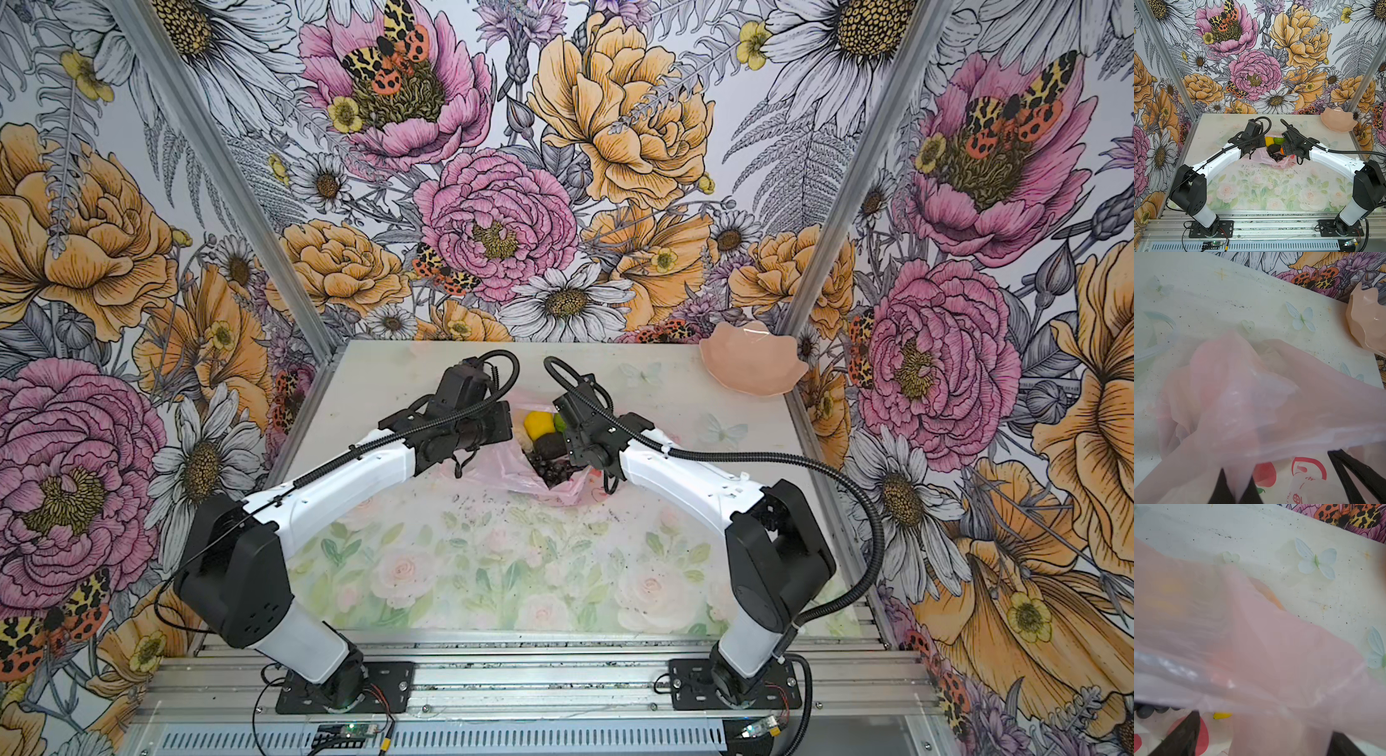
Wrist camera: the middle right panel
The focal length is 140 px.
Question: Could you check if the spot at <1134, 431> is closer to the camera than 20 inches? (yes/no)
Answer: yes

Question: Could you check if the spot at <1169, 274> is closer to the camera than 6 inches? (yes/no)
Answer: no

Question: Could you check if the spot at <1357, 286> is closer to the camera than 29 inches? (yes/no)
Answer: yes

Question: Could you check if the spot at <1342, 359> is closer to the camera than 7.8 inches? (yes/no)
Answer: no

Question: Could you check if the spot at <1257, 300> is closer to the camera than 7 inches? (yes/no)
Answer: no

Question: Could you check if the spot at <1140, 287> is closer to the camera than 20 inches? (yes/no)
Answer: yes

